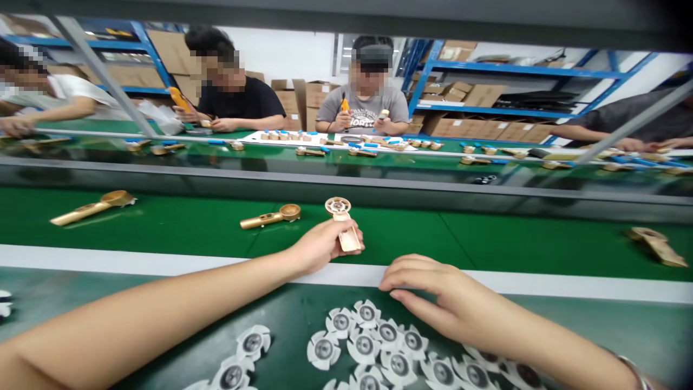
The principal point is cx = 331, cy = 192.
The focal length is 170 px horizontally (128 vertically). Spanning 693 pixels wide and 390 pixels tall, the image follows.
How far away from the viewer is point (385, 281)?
7.98 inches

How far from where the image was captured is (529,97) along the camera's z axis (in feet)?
5.980

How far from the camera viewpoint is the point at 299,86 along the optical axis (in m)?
1.786

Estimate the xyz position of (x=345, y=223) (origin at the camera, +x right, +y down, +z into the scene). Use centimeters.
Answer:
(2.1, 6.2, 25.7)

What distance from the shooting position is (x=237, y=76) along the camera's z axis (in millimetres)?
892

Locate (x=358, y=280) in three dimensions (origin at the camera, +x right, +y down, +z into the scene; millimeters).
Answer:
(41, 180, 262)

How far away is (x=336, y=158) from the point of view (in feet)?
3.667

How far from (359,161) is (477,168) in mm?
593

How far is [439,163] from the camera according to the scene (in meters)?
0.792

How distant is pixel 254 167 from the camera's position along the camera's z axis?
130.3 cm

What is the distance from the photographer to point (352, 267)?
10.63 inches

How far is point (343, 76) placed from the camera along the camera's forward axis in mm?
2062

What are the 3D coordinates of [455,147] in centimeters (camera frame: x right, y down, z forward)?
(63.1, -30.7, 85.6)
